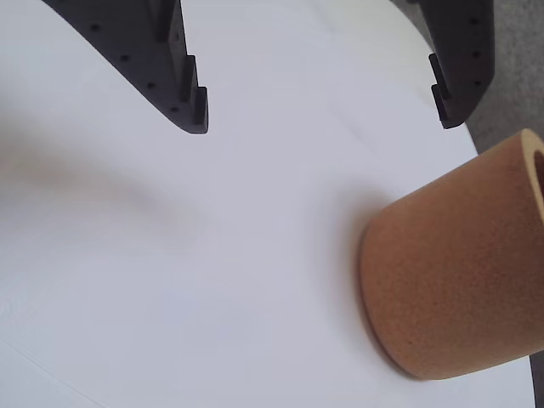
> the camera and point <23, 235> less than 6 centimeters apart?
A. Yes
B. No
B. No
